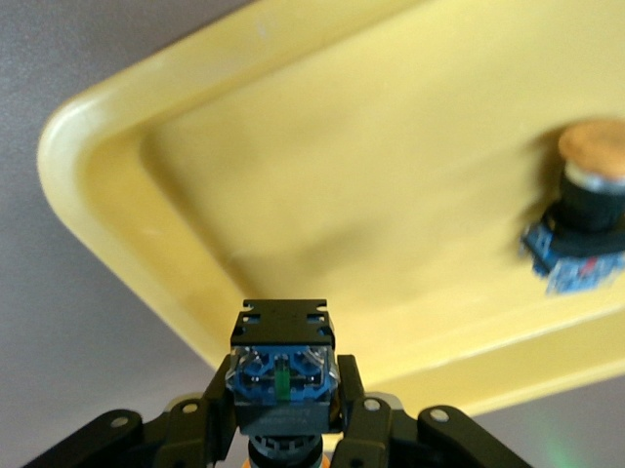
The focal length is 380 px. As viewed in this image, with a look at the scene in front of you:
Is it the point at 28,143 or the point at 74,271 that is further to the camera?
the point at 74,271

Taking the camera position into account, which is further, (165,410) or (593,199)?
(593,199)

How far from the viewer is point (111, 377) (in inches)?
9.41

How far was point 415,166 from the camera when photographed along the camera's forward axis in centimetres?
16.6

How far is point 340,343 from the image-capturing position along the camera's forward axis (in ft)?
0.78

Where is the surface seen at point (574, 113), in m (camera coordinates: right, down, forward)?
(0.109, -0.051, 0.157)

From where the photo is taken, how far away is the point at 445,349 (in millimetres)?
251

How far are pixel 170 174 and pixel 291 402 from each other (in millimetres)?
103

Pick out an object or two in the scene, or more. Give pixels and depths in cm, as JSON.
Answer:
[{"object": "yellow tray", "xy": [341, 186], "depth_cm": 16.9}, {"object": "black-bodied button", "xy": [283, 375], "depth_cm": 12.4}, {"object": "yellow-orange cap", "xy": [594, 147], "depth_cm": 15.1}]

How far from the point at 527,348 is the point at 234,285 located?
7.65 inches

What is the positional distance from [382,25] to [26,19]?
11.7cm

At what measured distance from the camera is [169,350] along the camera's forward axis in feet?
0.75

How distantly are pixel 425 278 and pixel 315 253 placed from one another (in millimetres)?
64

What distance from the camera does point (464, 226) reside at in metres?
0.19

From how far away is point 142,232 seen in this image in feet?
0.50

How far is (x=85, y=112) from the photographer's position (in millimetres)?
114

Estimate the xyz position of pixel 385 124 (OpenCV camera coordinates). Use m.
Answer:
(0.029, -0.045, 0.153)

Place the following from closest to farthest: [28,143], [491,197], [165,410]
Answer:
[165,410]
[28,143]
[491,197]
